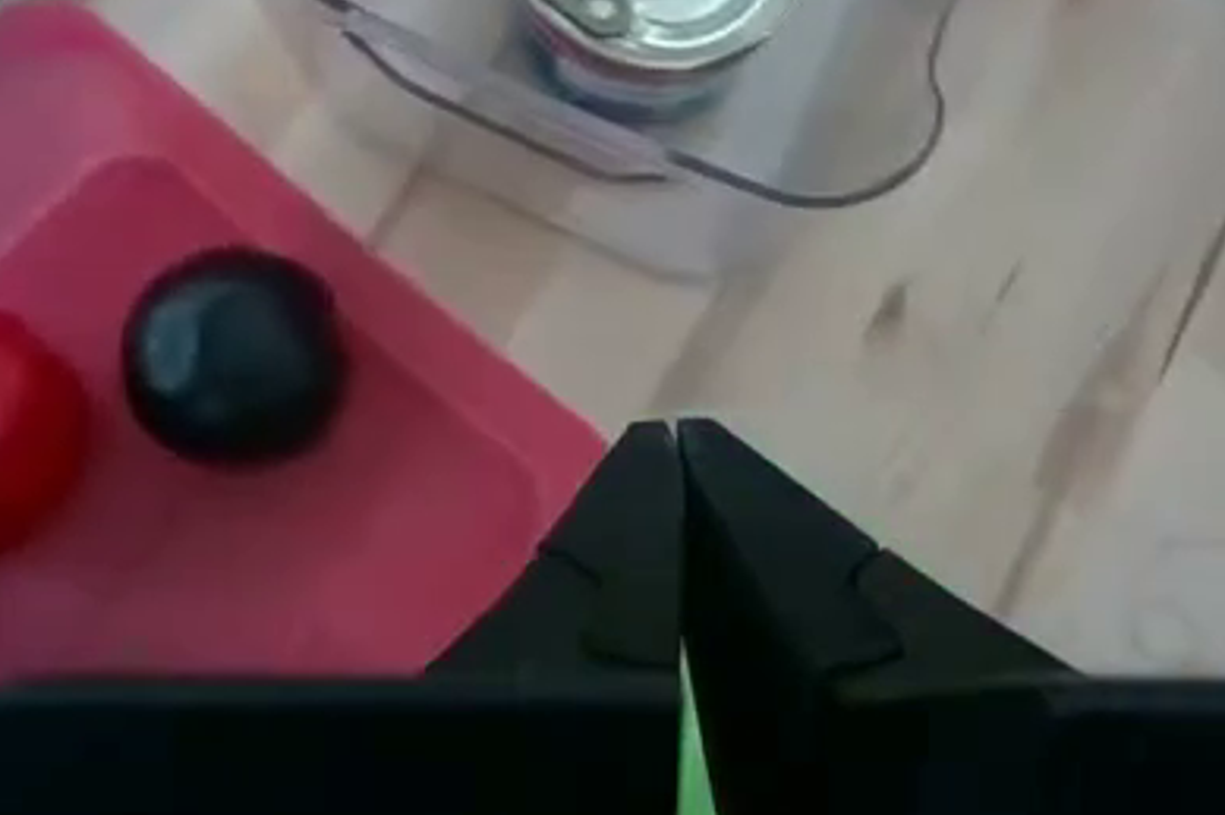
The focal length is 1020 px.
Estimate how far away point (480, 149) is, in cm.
30.5
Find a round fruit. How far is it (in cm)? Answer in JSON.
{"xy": [231, 338], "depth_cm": 23.5}
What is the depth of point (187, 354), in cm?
23.3
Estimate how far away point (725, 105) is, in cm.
31.8
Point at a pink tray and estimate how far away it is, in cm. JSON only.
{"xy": [42, 174], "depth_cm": 28.2}
